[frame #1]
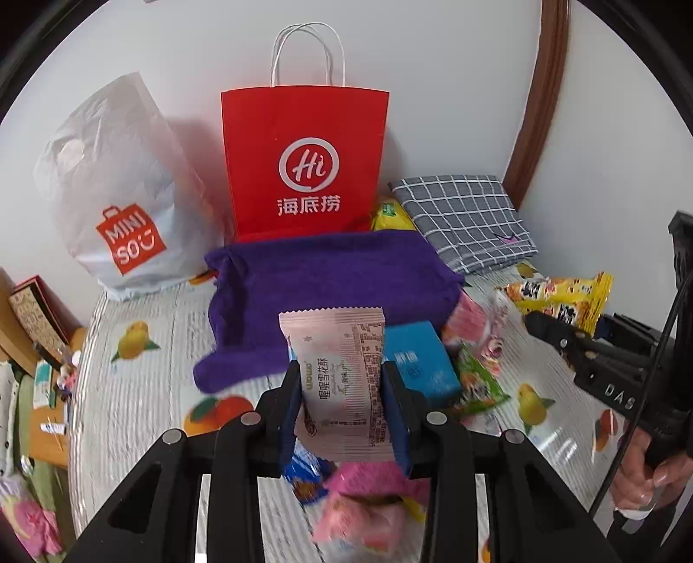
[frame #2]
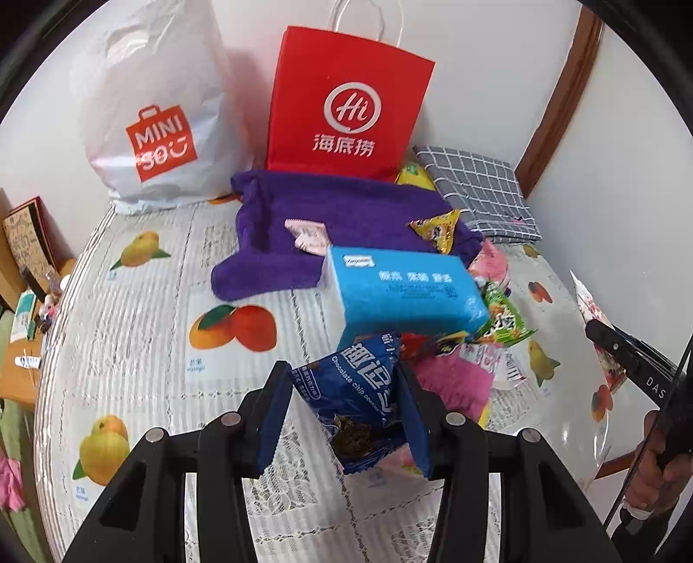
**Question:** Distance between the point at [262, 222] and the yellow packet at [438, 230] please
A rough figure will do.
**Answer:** Roughly 24 cm.

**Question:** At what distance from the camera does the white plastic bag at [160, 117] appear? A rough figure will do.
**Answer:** Its depth is about 21 cm.

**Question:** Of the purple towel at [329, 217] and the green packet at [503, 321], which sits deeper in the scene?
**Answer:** I think the purple towel.

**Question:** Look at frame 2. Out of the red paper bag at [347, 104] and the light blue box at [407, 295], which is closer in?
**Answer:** Closer: the light blue box

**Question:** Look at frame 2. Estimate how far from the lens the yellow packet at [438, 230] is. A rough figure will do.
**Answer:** I'd estimate 35 cm.

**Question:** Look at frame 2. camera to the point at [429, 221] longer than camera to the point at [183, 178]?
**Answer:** yes

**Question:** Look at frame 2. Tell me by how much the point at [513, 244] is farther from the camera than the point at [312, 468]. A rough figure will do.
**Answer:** 32 cm, approximately.

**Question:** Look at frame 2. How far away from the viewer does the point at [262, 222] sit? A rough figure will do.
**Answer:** The depth is 30 cm.

